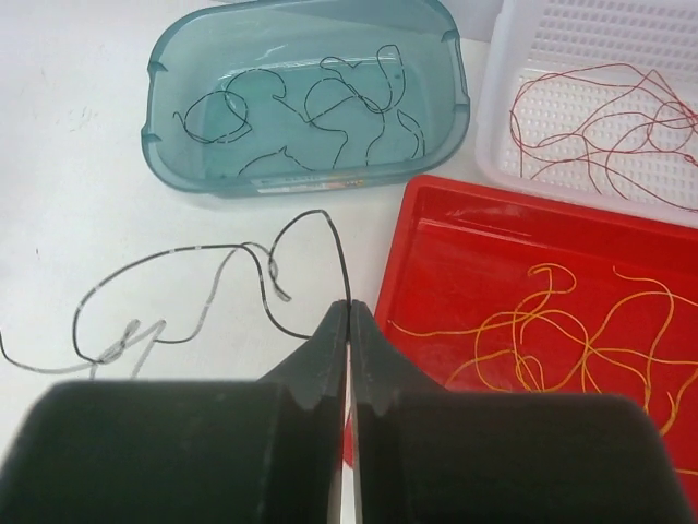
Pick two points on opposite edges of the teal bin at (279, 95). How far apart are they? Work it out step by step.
Physical size ≈ 36.4 cm
Edges: (149, 105), (464, 82)
Size in pixels = sqrt((464 - 149)^2 + (105 - 82)^2) = 316 px
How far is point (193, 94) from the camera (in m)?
0.557
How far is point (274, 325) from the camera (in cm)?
49.0
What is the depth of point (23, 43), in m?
0.649
